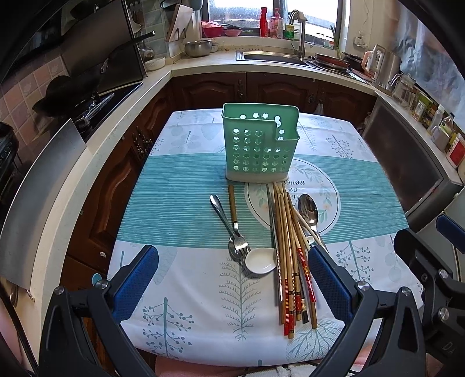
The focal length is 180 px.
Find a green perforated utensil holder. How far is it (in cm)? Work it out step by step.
Position in the image: (261, 145)
Edge pixels: (224, 143), (297, 143)
Apparent span = 297 − 224 = 73 px
Actual span ≈ 12.2 cm
Distance = focal length × actual span / apparent span = 180 × 12.2 / 73 = 30.1 cm
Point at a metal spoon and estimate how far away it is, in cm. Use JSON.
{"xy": [309, 210], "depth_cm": 29.7}
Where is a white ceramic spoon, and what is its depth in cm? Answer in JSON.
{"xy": [260, 261], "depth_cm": 26.1}
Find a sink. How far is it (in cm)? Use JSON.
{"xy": [273, 56], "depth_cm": 83.6}
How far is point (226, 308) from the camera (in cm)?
22.2
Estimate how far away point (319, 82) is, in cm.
66.1
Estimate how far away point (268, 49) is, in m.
0.921
